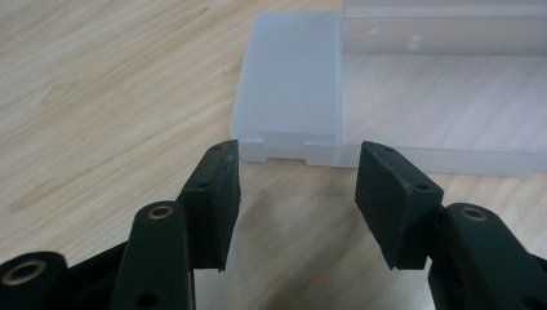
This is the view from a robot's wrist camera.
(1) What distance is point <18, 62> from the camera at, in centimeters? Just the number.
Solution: 17.8
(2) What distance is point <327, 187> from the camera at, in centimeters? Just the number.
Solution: 11.9
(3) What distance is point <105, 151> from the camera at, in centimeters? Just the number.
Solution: 14.0
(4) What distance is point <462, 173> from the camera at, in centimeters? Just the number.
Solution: 11.6
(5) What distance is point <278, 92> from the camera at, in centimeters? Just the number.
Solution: 11.4
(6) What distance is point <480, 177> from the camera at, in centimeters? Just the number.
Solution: 11.5
